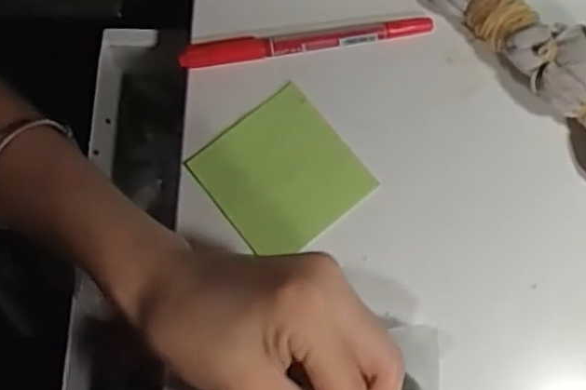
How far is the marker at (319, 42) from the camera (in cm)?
38.8
